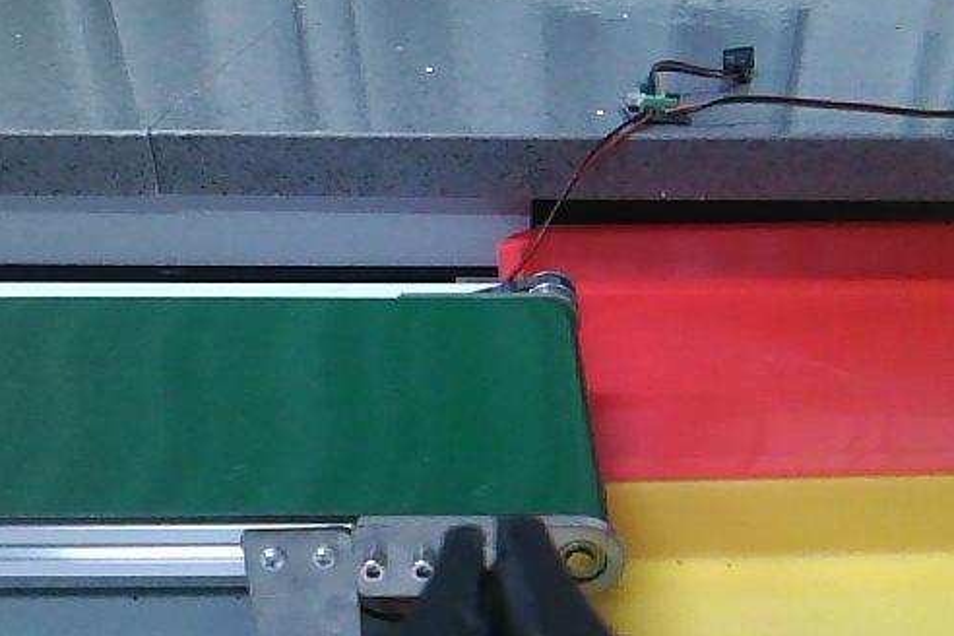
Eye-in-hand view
Prompt: For the green conveyor belt seen at [37, 408] to switch to the other side of the gripper, must it move left or right in the camera's view?
Response: right

Prompt: Answer true or false: in the wrist camera view, the gripper is to the right of the green conveyor belt seen at [37, 408].
Response: true

Prompt: Was the camera aimed too far left to have the red tray seen at [753, 349] centred?
Response: yes

